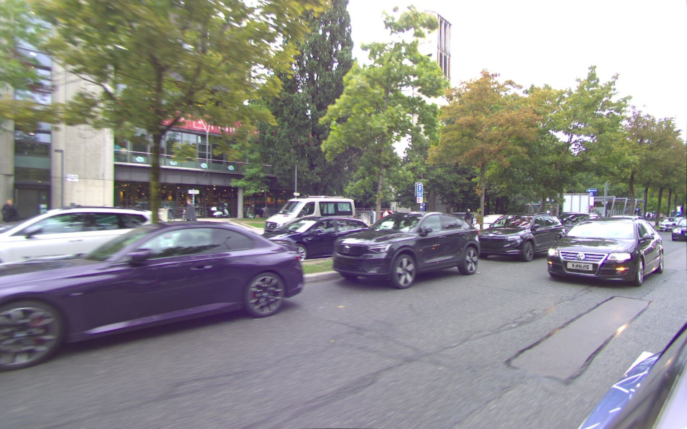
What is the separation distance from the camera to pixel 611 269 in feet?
24.5

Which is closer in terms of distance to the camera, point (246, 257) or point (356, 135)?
point (246, 257)

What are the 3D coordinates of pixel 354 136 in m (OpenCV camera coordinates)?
(0.46, -2.07, 10.38)

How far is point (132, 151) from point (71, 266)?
28.8m

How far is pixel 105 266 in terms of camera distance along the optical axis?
404cm

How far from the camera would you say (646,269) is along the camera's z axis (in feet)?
25.6

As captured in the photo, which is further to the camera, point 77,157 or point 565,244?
point 77,157

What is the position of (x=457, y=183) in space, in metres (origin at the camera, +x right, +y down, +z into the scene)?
(17.24, -3.82, 51.68)

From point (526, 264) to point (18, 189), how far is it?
98.2 feet

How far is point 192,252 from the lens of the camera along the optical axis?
18.2 feet

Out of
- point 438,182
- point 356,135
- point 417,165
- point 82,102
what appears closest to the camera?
point 82,102

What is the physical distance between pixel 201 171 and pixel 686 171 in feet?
149

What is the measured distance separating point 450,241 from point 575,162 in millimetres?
15175

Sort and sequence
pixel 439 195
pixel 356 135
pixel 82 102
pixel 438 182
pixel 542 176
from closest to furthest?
pixel 82 102, pixel 356 135, pixel 542 176, pixel 438 182, pixel 439 195

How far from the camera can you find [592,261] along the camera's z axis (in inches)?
301

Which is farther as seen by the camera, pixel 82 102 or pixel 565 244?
pixel 565 244

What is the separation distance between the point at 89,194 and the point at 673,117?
2072 inches

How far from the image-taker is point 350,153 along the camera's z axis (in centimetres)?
3087

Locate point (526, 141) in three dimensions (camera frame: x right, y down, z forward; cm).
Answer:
(876, -312, 1658)

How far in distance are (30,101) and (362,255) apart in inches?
248

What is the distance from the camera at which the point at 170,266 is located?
4439mm

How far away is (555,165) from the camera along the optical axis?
21618mm

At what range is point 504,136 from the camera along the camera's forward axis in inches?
648
